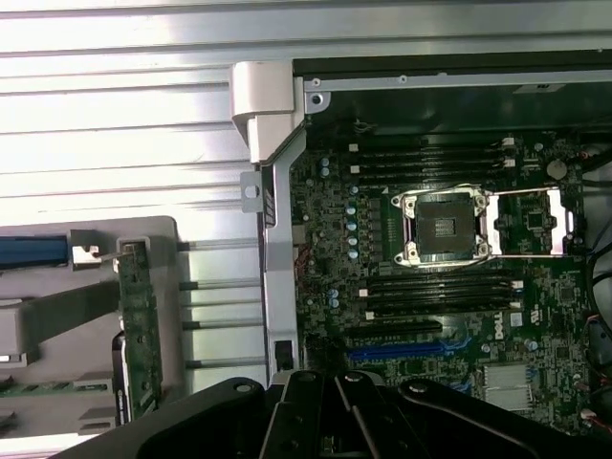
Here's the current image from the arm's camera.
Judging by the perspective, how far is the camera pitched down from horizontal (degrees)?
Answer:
89
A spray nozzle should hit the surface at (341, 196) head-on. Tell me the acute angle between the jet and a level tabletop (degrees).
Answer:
88
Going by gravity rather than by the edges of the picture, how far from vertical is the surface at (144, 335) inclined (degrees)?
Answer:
0
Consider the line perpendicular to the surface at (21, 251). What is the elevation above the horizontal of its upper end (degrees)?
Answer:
1
